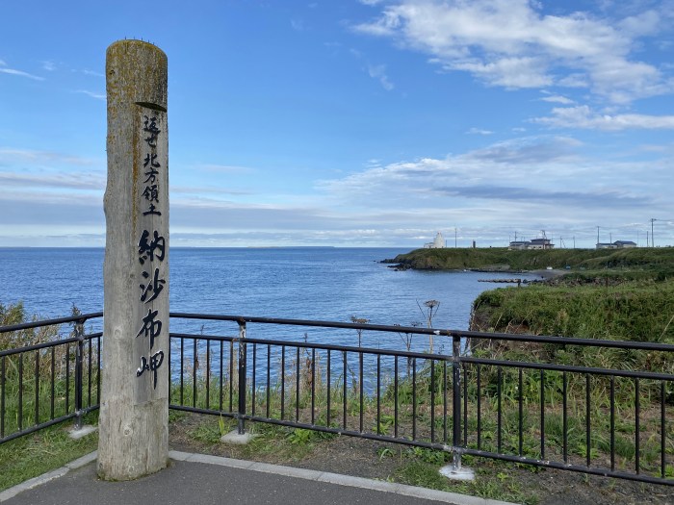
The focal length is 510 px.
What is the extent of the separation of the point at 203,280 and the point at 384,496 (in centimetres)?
7012

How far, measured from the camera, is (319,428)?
4.82 meters

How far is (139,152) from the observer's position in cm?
423

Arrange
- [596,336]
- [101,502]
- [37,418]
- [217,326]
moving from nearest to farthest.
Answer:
[101,502]
[37,418]
[596,336]
[217,326]

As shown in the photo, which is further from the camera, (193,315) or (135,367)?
(193,315)

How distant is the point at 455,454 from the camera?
171 inches

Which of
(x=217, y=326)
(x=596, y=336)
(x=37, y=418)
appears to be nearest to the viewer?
(x=37, y=418)

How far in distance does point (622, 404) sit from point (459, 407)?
174 inches

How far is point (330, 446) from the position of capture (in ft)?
16.3

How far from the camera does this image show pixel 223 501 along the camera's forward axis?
3789mm

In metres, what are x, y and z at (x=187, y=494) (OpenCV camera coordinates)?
(-1.15, 1.86, 3.89)

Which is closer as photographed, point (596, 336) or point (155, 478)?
point (155, 478)

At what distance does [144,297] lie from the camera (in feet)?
13.9

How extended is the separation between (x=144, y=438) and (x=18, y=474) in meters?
1.13

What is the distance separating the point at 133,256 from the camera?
418 centimetres

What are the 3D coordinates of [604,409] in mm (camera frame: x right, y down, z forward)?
(3690, 2168, 7008)

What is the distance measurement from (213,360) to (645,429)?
13568mm

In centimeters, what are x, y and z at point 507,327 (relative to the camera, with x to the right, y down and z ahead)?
(383, 168, 1138)

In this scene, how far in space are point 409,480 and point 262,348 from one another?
1574 cm

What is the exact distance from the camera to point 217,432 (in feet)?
17.2

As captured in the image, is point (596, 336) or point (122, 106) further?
point (596, 336)

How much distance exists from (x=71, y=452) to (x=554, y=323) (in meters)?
9.32

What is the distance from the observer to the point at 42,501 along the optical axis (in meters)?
3.80
